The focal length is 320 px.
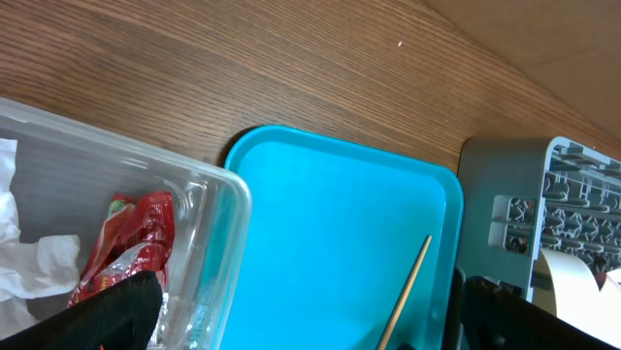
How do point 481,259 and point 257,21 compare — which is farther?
point 481,259

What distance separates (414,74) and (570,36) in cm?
18.8

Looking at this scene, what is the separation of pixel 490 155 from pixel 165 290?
0.381 meters

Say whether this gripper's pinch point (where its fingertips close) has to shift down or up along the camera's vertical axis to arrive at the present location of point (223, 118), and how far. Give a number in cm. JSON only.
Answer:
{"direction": "up", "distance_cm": 8.6}

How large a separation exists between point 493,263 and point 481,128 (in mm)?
184

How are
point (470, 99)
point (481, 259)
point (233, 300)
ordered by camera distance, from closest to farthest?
point (233, 300), point (481, 259), point (470, 99)

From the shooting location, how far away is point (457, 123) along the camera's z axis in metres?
0.414

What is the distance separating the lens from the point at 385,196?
364mm

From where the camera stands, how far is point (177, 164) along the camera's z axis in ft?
0.572

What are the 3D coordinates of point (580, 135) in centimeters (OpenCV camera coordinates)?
(46.8, -7.0, 54.2)

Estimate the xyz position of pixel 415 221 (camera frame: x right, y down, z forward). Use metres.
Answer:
(0.127, 0.055, 0.385)

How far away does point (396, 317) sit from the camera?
373mm

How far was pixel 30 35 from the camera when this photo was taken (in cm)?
22.7

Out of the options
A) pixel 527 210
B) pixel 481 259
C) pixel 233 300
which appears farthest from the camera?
pixel 481 259

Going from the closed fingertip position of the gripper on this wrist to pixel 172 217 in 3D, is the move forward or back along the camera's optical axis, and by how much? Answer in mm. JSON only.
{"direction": "forward", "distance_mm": 140}

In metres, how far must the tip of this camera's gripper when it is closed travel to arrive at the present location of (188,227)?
0.202

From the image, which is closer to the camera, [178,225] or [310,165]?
[178,225]

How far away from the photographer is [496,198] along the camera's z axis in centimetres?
37.0

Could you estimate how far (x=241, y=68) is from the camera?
0.956ft

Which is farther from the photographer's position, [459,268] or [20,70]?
[459,268]

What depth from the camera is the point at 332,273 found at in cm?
33.7

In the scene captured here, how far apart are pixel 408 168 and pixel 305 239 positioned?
0.152 m

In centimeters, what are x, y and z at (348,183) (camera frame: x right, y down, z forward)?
(4.1, 0.8, 34.3)

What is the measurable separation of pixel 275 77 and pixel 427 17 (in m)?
0.219

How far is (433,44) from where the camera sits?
39.1cm

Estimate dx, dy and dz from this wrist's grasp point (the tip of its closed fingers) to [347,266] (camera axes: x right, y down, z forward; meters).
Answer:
(0.041, 0.066, 0.250)

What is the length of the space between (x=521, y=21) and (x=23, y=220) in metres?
0.521
